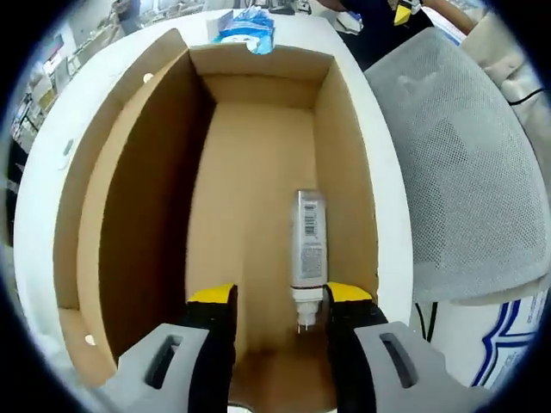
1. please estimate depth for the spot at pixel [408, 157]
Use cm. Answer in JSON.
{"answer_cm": 23.9}
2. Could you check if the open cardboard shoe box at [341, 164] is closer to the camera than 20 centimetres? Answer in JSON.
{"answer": true}
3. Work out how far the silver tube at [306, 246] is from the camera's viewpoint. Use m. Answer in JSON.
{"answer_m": 0.136}
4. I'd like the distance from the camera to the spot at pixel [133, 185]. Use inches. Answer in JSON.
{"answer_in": 3.7}
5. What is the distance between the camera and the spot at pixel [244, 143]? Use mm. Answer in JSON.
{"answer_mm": 187}
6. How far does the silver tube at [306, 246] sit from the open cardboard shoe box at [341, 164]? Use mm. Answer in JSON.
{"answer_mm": 68}
